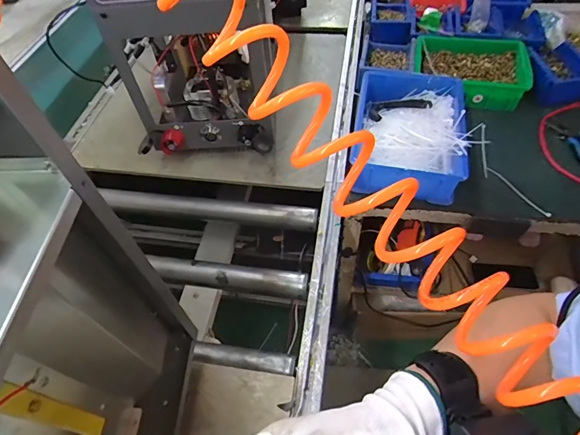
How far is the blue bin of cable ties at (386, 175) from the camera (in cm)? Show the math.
Endpoints: (415, 72), (416, 198)
True size ≈ 25.6 cm
Size in the image = √((416 - 415)² + (198 - 72)²) = 126 px
Focal length ≈ 380 px
Distance = focal length · true size / size in the image = 380 · 25.6 / 126 = 77.2 cm
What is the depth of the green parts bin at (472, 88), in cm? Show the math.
Endpoints: (414, 69), (533, 77)
True size ≈ 26.7 cm
Size in the image = √((533 - 414)² + (77 - 69)²) = 119 px
Distance = focal length · true size / size in the image = 380 · 26.7 / 119 = 85.3 cm
